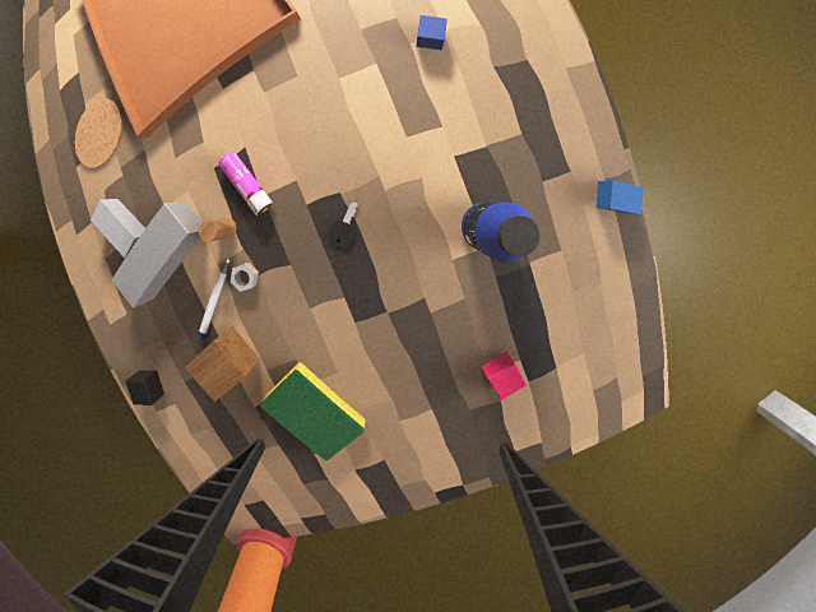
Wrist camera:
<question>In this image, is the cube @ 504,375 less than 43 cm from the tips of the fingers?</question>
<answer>yes</answer>
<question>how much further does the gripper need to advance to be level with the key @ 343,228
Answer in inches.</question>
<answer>Approx. 9.6 in.</answer>
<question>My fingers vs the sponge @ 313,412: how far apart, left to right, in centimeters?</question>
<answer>It comes to 9.1 cm left.</answer>
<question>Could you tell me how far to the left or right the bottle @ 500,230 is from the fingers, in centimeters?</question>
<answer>Roughly 8.0 cm right.</answer>
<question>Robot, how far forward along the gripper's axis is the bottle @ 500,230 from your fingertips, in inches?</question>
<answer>The bottle @ 500,230 is 5.5 in ahead.</answer>
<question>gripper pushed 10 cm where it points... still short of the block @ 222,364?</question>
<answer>yes</answer>
